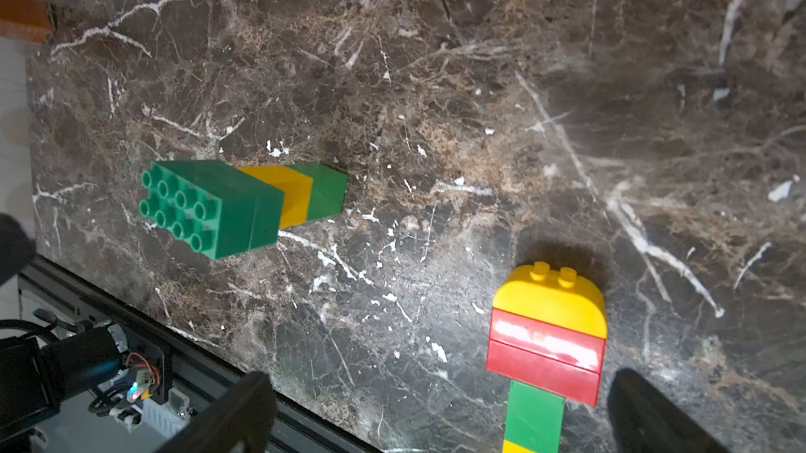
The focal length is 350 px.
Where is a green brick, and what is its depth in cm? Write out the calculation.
Position in the image: (534, 420)
Edges: (529, 450), (538, 389)
Size in pixels = sqrt((538 - 529)^2 + (450 - 389)^2) = 62 px
True size ≈ 3.7 cm
Distance = focal length * true size / size in pixels = 350 * 3.7 / 62 = 20.9 cm
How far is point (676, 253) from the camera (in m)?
0.20
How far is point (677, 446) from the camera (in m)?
0.07
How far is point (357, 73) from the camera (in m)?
0.27
